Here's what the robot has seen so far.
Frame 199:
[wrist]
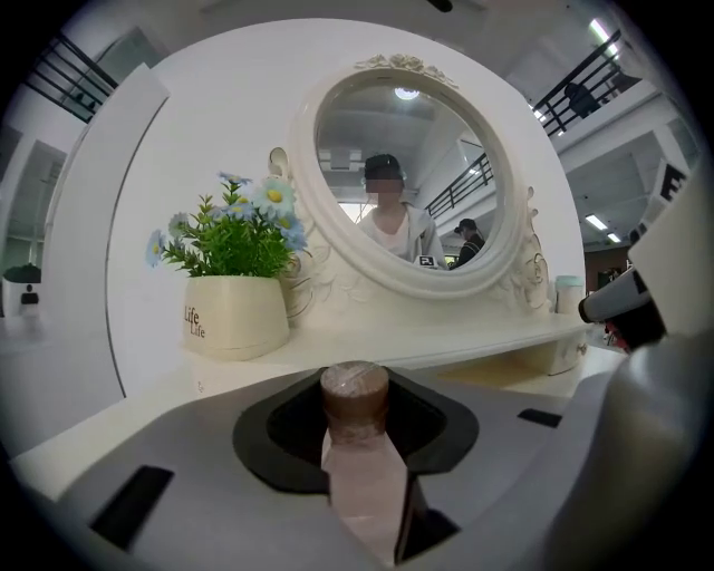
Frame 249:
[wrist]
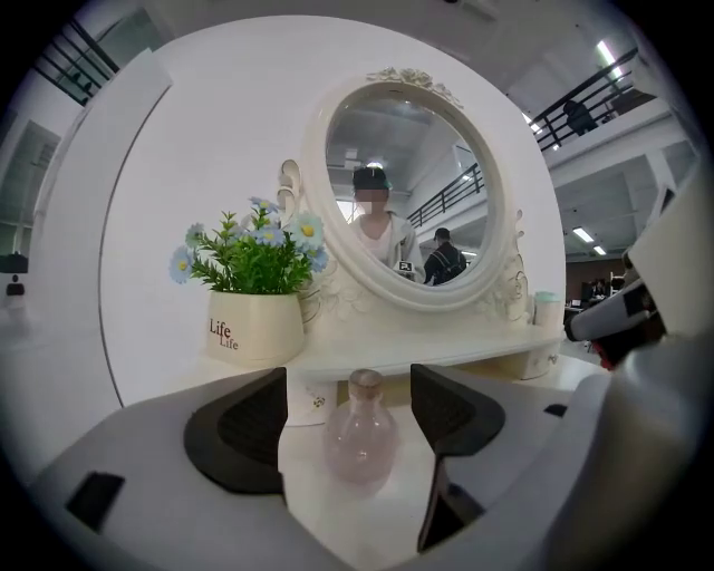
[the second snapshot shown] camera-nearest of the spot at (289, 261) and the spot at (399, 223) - The spot at (289, 261)
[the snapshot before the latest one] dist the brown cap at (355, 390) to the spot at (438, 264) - 11.1in
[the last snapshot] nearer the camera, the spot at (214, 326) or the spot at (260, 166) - The spot at (214, 326)
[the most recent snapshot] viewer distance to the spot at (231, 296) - 5.8in
